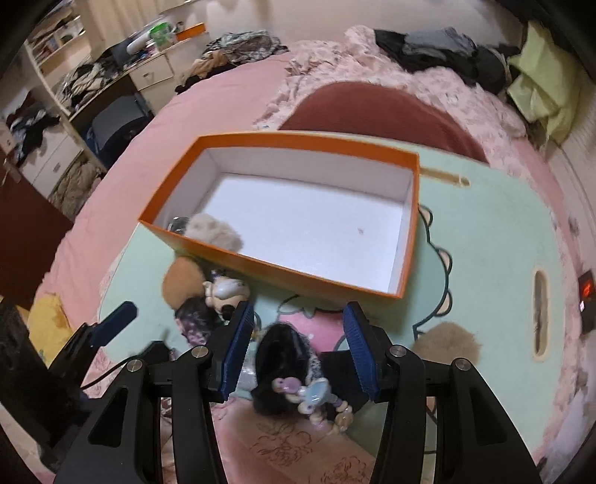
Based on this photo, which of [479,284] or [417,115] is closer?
[479,284]

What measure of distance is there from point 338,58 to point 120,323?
1007 mm

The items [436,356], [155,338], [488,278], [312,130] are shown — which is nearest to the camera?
[436,356]

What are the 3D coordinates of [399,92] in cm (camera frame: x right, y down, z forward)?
(16.4, -25.1, 27.5)

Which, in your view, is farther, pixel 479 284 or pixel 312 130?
pixel 312 130

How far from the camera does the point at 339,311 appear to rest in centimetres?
18.5

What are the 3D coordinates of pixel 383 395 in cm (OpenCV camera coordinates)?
(2.9, 4.9, 6.2)

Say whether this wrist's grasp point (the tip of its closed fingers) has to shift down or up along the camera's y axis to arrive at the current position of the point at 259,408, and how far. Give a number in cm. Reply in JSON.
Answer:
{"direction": "down", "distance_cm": 6.2}

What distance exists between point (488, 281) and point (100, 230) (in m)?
0.90

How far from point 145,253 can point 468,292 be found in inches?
14.65

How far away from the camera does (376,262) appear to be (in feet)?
0.64

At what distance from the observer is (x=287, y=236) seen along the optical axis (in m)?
0.23

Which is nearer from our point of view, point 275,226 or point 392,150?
point 392,150

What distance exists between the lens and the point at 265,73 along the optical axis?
2.708 feet

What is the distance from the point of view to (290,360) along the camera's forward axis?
0.12 metres

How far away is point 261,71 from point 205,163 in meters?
0.96

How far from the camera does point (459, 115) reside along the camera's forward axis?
42.9 cm

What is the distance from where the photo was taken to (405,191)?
201 millimetres

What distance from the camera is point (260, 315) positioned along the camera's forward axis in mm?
195

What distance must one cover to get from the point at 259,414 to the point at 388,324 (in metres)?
0.12

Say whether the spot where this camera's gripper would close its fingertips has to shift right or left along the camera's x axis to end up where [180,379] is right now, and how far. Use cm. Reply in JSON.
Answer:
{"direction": "left", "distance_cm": 3.9}

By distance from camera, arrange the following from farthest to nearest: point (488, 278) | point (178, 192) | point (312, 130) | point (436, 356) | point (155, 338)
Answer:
point (312, 130) → point (178, 192) → point (155, 338) → point (488, 278) → point (436, 356)

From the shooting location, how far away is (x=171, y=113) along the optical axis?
81.2cm

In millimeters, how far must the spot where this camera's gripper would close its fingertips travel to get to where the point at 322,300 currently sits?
65

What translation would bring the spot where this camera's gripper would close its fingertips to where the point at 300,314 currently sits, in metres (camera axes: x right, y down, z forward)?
(0.003, 0.018, 0.060)

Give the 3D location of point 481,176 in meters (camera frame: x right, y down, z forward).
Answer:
(0.241, -0.096, 0.214)

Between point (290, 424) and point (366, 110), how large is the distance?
14.32 inches
